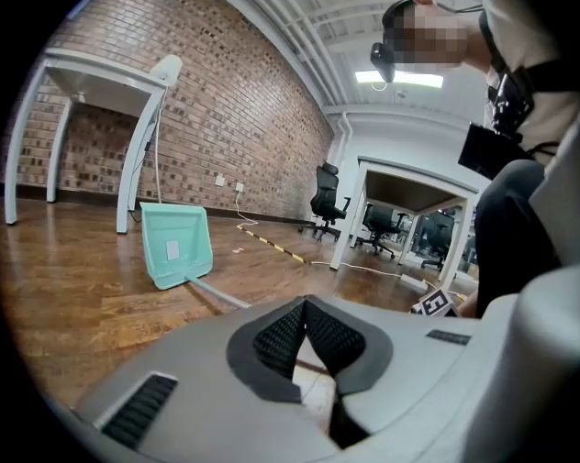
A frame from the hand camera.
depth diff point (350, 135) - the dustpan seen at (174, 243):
6.4ft
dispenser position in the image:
Not in frame
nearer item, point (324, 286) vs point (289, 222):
Point (324, 286)
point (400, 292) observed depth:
2.2ft
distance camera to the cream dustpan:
Not in the image
